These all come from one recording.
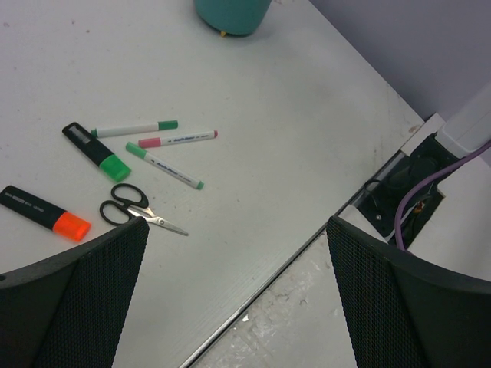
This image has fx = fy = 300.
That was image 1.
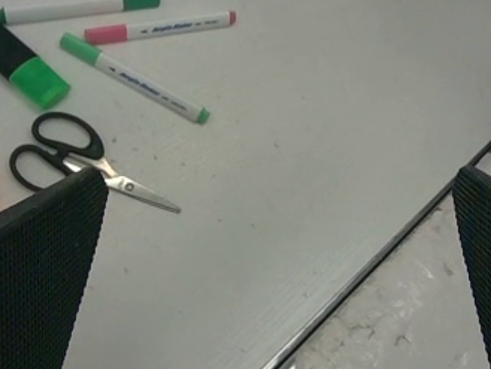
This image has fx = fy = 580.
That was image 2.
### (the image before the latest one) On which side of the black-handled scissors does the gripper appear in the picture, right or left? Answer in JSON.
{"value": "right"}

